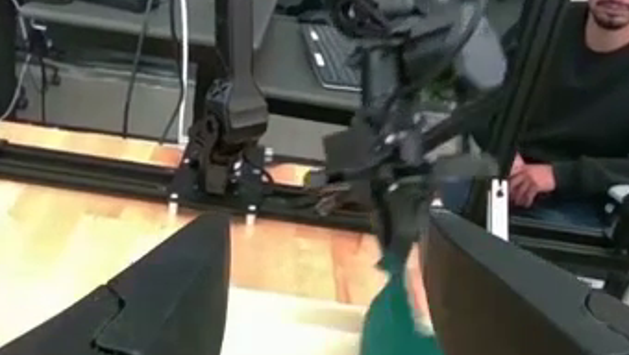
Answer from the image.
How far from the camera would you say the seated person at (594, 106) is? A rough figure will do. ~154 centimeters
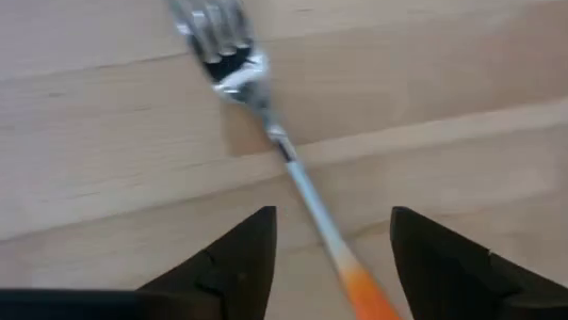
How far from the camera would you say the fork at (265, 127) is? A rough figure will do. ~16 centimeters
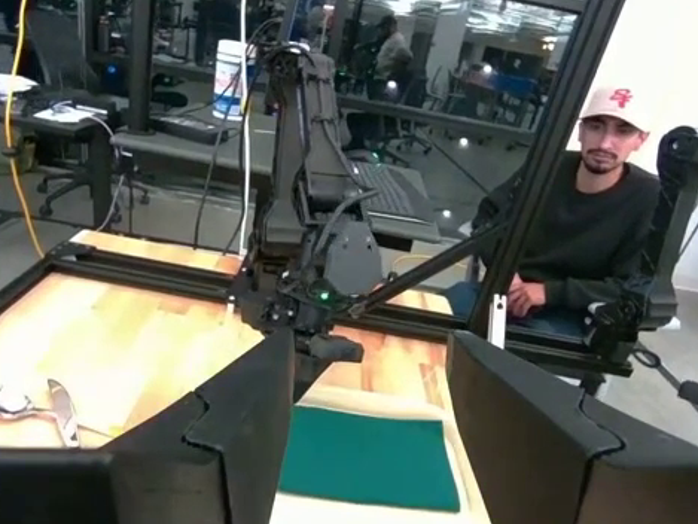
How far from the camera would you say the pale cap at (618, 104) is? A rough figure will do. ~137 centimeters
